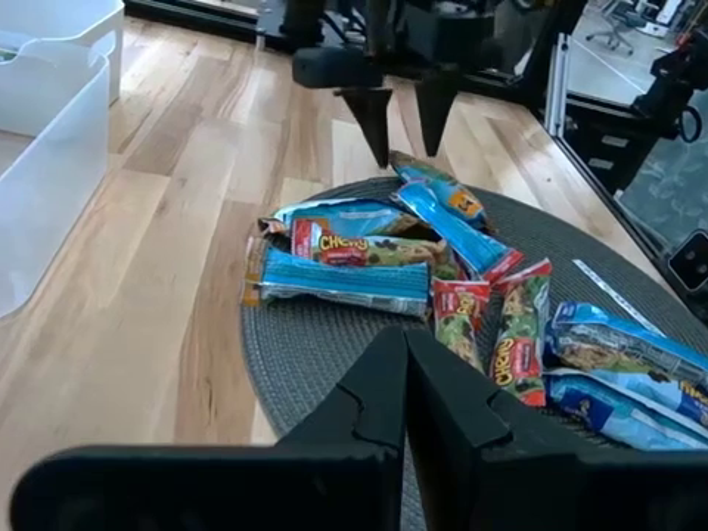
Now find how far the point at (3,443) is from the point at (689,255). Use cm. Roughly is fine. 50 cm
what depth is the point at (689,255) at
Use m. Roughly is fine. 0.42 m
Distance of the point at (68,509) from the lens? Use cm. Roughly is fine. 3 cm
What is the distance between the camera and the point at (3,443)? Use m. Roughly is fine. 0.20 m
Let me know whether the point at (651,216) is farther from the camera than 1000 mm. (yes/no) yes
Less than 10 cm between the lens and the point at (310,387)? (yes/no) no
